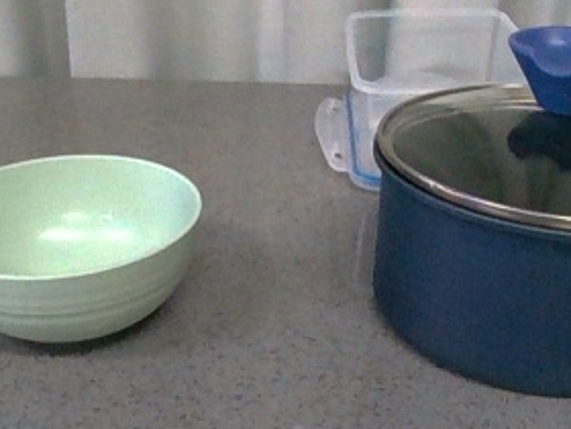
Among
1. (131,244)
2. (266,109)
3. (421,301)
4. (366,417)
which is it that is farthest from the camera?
(266,109)

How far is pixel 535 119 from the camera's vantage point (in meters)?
0.384

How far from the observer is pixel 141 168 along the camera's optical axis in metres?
0.446

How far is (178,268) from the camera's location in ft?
1.257

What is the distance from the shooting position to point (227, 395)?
1.165 ft

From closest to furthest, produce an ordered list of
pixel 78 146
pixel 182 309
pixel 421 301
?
pixel 421 301
pixel 182 309
pixel 78 146

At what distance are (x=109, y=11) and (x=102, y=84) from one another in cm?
6.7

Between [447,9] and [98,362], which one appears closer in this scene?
[98,362]

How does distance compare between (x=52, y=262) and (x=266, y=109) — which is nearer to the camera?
(x=52, y=262)

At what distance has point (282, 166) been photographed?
0.597 m

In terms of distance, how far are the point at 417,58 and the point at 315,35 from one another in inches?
3.72

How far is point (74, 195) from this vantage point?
17.86 inches

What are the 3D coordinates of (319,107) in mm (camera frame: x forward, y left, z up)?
(711, -28, 90)

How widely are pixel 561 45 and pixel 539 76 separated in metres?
0.022

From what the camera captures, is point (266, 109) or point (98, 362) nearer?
point (98, 362)

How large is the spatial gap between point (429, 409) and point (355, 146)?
10.72 inches

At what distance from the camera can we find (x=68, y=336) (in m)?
0.361

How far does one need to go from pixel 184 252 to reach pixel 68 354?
0.243ft

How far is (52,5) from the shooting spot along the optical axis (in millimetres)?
781

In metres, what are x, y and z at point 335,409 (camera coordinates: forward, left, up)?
(0.348, -0.022, -0.085)

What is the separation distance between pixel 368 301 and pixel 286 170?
0.603ft

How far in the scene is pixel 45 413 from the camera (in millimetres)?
340

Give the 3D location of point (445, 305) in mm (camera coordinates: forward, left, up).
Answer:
(359, -70, -40)
